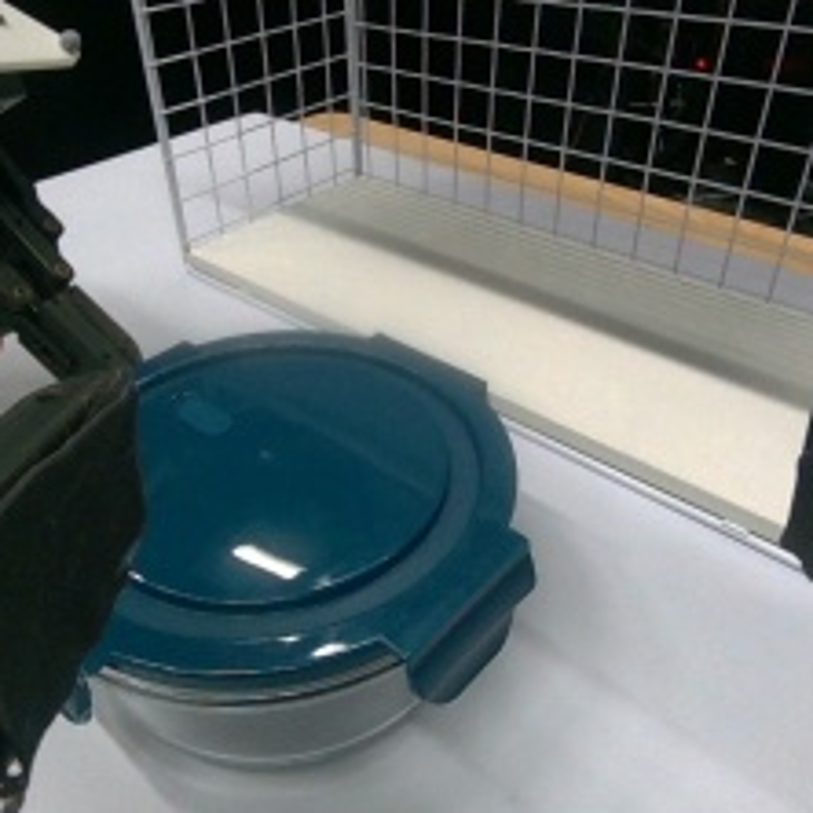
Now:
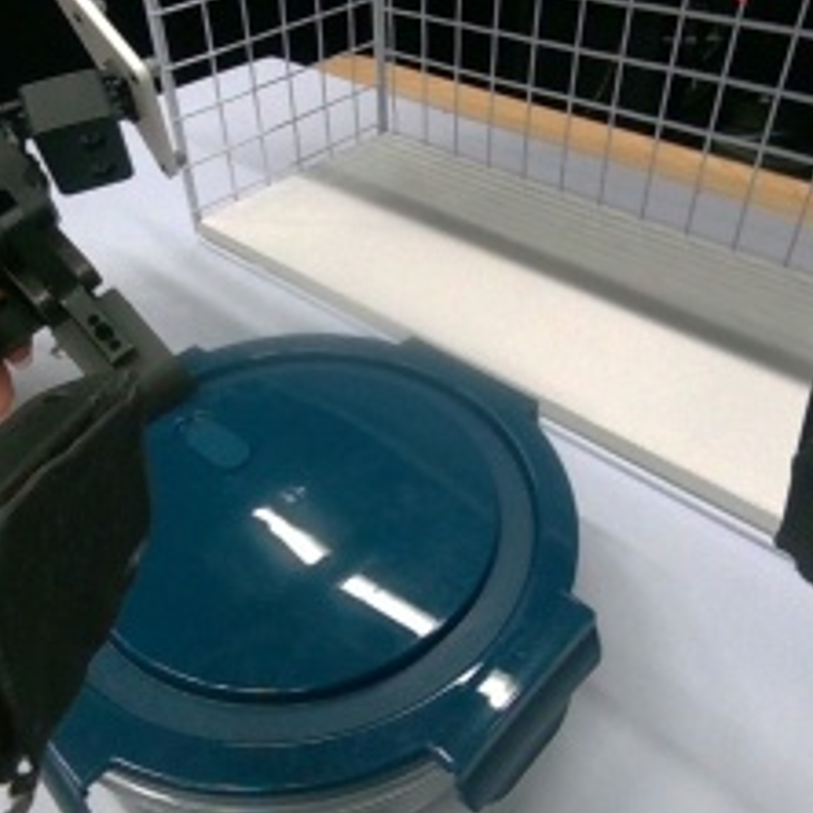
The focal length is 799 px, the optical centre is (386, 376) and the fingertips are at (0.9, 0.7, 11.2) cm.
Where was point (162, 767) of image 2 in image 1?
[153, 657]
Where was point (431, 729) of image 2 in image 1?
[385, 626]
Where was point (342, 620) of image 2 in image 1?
[310, 550]
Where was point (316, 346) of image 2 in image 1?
[295, 340]
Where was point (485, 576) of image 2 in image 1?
[437, 513]
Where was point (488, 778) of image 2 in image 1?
[437, 670]
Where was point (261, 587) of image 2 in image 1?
[241, 526]
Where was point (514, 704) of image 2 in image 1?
[458, 609]
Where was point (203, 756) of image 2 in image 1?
[187, 649]
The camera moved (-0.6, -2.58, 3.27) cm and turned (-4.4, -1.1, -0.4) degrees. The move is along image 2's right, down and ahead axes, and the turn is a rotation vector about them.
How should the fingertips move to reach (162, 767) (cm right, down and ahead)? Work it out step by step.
In image 1: (153, 657)
Lens distortion: small
With the camera's turn undone = (153, 657) rotated by (4.4, 1.1, 0.4) degrees = (173, 587)
Parallax in y = 587 − 767 = -180 px
Pixels from centre = 587 − 376 = 211 px
Depth = (focal length × move down − pixels from centre × move ahead) / parallax = (799 × (-2.58) − 211 × 3.27) / (-180) = (-2061.42 − 689.97) / (-180) = -2751.39 / (-180) = 15.3 cm
Right of the camera = (x − centre x) × depth / focal length = (162 − 386) × 15.3 / 799 = -4.3 cm
Down from the camera = (y − centre y) × depth / focal length = (767 − 376) × 15.3 / 799 = 7.5 cm
From the fingertips = (right, down, depth) − fingertips = (-4.3, 7.5, 15.3) − (0.9, 0.7, 11.2) = (-5.2, 6.8, 4.1) cm
Is that point where the fingertips would close? no
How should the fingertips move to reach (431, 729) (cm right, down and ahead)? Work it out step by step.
In image 1: (385, 626)
Lens distortion: small
With the camera's turn undone = (385, 626) rotated by (4.4, 1.1, 0.4) degrees = (399, 560)
Parallax in y = 560 − 729 = -169 px
Pixels from centre = 560 − 376 = 184 px
Depth = (focal length × move down − pixels from centre × move ahead) / parallax = (799 × (-2.58) − 184 × 3.27) / (-169) = (-2061.42 − 601.68) / (-169) = -2663.1 / (-169) = 15.8 cm
Right of the camera = (x − centre x) × depth / focal length = (431 − 386) × 15.8 / 799 = 0.9 cm
Down from the camera = (y − centre y) × depth / focal length = (729 − 376) × 15.8 / 799 = 7.0 cm
From the fingertips = (right, down, depth) − fingertips = (0.9, 7.0, 15.8) − (0.9, 0.7, 11.2) = (0.0, 6.3, 4.6) cm
Is that point where the fingertips would close? no
